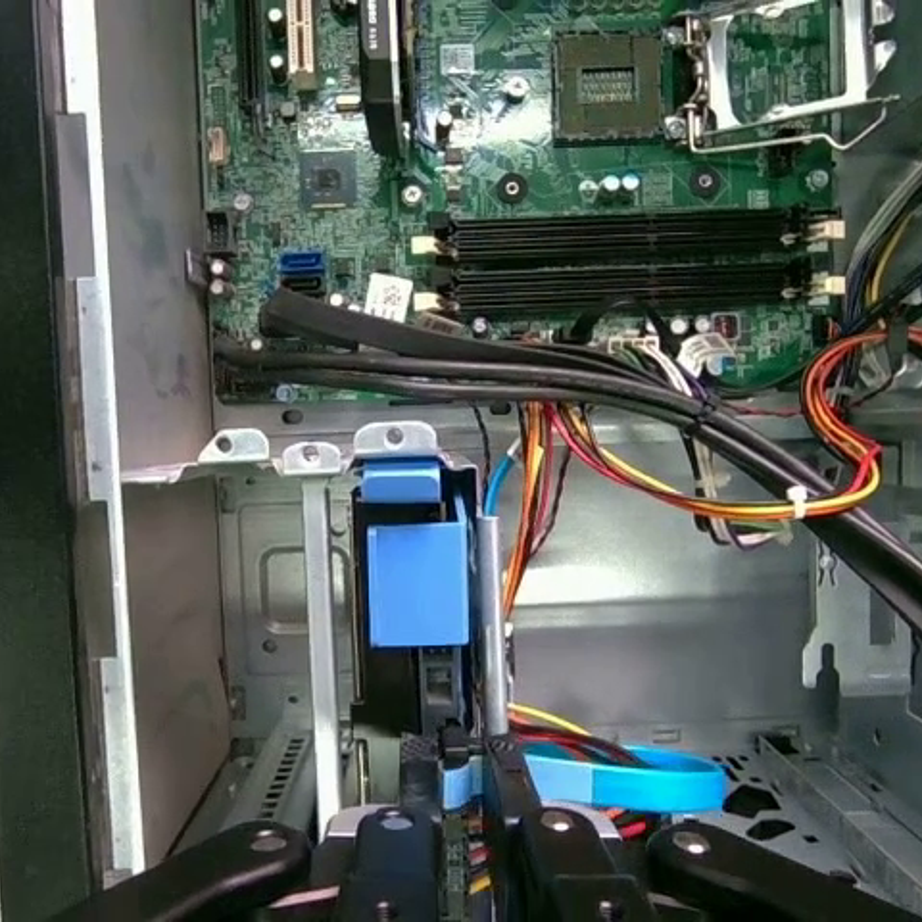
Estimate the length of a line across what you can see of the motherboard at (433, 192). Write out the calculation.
Physical span: about 24.5 cm
Opposite edges: (204, 192), (832, 192)
Span in pixels = 832 - 204 = 628 px
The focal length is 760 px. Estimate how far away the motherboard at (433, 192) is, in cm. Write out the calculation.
Depth = focal length * physical span / span in pixels = 760 * 24.5 / 628 = 29.6 cm
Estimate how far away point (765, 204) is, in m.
0.29
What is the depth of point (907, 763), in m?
0.26
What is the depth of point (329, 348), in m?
0.24
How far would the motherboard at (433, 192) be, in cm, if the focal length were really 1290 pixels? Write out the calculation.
Depth = focal length * physical span / span in pixels = 1290 * 24.5 / 628 = 50.3 cm
